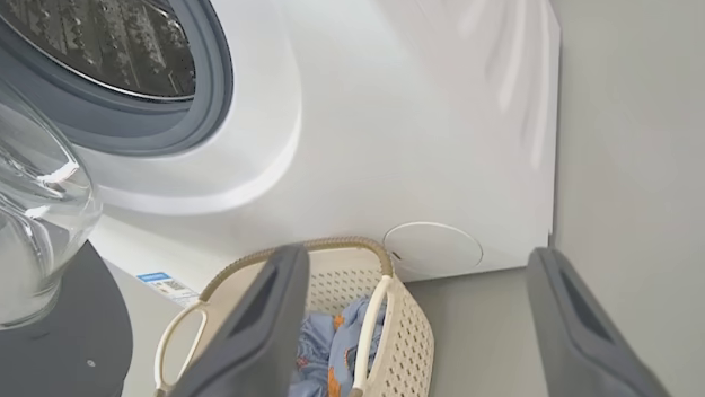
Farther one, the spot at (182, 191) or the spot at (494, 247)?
the spot at (182, 191)
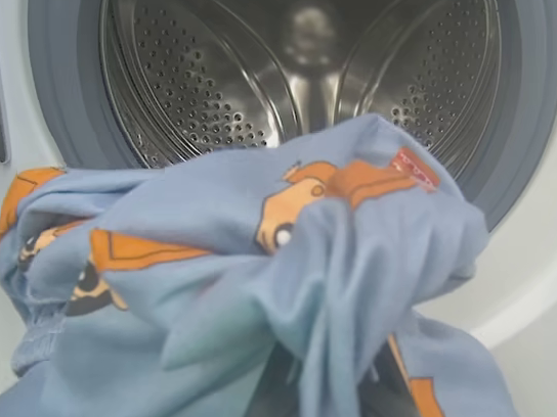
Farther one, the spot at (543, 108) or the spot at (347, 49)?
the spot at (347, 49)
